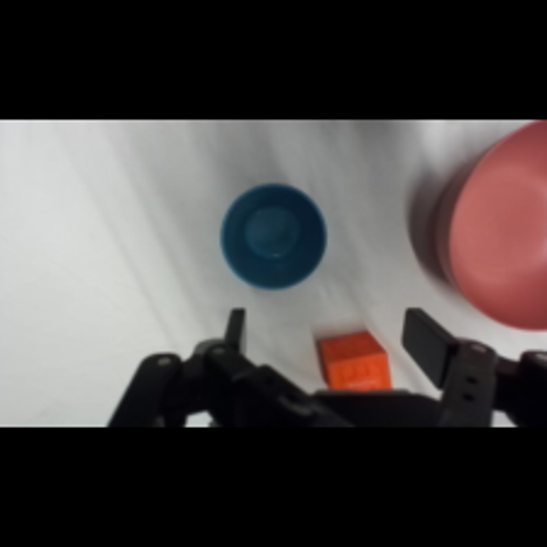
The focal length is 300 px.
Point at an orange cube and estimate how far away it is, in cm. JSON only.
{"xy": [355, 362], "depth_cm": 27.2}
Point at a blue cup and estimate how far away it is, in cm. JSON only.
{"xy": [274, 235], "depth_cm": 29.0}
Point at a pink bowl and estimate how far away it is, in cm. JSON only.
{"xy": [492, 228], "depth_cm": 28.7}
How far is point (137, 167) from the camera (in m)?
0.282
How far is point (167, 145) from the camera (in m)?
0.278
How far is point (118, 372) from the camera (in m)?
0.327
